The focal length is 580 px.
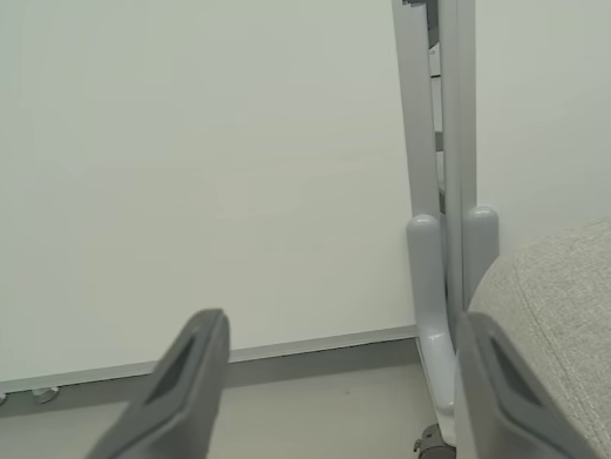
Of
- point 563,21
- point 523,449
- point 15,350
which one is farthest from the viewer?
point 15,350

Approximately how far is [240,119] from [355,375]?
0.382 meters

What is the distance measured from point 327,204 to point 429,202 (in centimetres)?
12.0

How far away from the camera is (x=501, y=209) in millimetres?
675

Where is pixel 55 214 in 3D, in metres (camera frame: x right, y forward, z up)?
(-0.297, 0.690, 0.016)

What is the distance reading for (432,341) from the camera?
706 mm

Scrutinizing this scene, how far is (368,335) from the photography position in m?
0.755

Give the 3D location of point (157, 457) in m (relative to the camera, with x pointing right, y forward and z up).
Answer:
(-0.021, 0.078, -0.032)

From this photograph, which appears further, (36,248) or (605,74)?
(36,248)

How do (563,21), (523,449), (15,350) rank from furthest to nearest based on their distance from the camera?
(15,350) → (563,21) → (523,449)

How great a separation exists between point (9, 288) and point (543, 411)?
77.3 centimetres

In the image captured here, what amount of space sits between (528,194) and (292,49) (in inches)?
12.31

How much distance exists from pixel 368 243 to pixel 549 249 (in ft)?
1.093

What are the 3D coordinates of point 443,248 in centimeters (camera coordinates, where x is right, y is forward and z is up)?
(17.0, 70.6, -2.5)

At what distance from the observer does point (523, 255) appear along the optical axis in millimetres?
394

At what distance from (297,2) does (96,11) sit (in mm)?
201

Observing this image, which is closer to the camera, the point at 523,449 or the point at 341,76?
the point at 523,449

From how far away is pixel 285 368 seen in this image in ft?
2.726

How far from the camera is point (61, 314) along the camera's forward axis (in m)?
0.749

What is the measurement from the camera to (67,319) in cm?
75.3

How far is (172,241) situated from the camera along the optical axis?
70.4cm

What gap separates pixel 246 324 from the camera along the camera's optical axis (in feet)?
2.462
